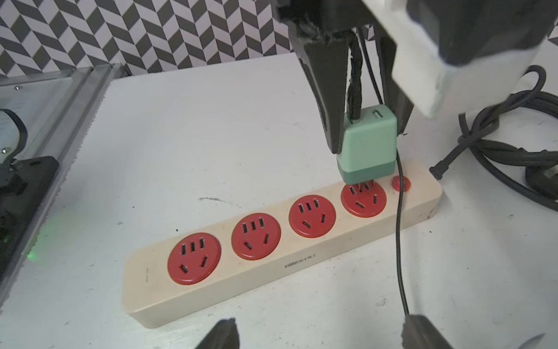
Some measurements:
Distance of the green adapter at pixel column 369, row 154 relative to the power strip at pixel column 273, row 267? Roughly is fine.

My estimate is 0.10 m.

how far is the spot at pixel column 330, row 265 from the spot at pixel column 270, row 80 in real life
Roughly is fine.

It comes to 0.28 m.

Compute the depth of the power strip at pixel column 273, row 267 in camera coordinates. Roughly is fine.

The camera is 0.21 m from the power strip at pixel column 273, row 267.

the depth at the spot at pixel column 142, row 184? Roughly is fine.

Estimated at 0.30 m.

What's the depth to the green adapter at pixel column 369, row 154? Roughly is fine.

Somewhere near 0.19 m.

